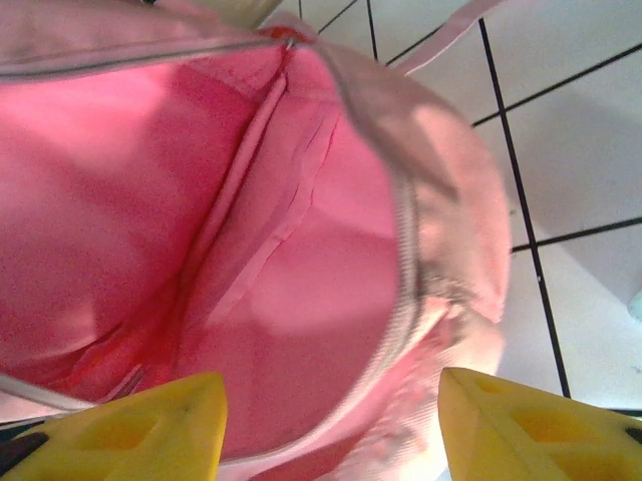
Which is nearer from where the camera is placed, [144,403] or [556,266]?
[144,403]

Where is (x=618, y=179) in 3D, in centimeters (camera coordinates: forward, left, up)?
(22.6, -17.2, 3.7)

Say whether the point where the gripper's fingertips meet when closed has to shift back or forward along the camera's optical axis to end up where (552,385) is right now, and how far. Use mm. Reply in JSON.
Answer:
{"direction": "forward", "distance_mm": 142}

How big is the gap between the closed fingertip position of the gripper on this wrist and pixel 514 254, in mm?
214

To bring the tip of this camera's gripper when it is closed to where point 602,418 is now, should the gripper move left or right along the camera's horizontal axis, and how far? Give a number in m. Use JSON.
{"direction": "right", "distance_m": 0.045}

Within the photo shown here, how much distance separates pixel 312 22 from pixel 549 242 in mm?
374

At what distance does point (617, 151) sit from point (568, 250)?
6.3cm

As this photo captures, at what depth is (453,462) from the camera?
0.08 m

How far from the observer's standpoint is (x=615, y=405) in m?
0.21

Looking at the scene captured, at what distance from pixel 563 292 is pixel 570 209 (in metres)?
0.05

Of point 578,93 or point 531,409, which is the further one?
point 578,93

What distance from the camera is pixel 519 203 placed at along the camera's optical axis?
0.870 feet

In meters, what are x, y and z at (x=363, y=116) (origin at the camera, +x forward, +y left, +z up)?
(0.168, -0.018, 0.054)

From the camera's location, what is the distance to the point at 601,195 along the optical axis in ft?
0.76

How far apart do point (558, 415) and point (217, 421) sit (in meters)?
0.07

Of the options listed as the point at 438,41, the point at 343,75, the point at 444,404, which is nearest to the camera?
the point at 444,404

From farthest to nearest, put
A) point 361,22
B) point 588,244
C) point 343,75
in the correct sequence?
point 361,22
point 588,244
point 343,75

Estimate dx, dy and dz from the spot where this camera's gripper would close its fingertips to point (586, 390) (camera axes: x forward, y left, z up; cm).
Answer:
(13.0, -14.9, -4.8)

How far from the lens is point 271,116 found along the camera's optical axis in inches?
12.12

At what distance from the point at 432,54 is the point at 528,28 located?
7.7 centimetres

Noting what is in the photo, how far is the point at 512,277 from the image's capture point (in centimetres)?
26.1

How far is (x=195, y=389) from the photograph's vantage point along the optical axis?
8.0cm

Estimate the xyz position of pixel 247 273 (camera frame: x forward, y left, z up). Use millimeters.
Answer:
(292, 54, -21)

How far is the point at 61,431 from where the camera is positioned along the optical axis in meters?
0.07

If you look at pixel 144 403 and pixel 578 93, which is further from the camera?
pixel 578 93

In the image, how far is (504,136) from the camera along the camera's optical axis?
10.98 inches
